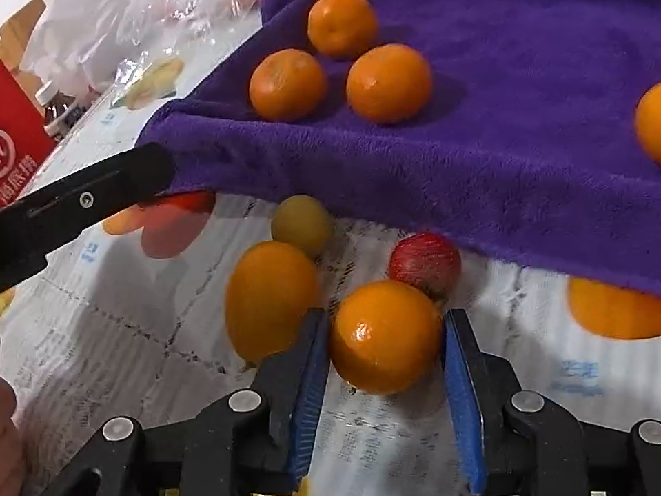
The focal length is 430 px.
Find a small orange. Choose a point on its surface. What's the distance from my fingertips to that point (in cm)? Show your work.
Where the fingertips would meet: pixel (388, 329), depth ≈ 12.9 cm
Small orange: pixel (387, 337), depth ≈ 10.3 cm
Ahead = object depth - fingertip depth = 10.3 - 12.9 = -2.6 cm
Right of the fingertips ≈ -0.1 cm
Down from the fingertips ≈ -0.5 cm
Total distance = √(ahead² + right² + down²) = √((-2.6)² + (-0.1)² + (-0.5)²) = 2.6 cm
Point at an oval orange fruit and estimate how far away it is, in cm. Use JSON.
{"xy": [271, 299], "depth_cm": 13.1}
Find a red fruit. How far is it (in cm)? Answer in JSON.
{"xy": [424, 261], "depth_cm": 13.0}
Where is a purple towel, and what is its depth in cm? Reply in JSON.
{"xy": [551, 103], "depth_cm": 18.3}
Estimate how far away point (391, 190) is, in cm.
14.7
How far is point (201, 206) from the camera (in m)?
0.202
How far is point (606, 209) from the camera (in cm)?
11.1
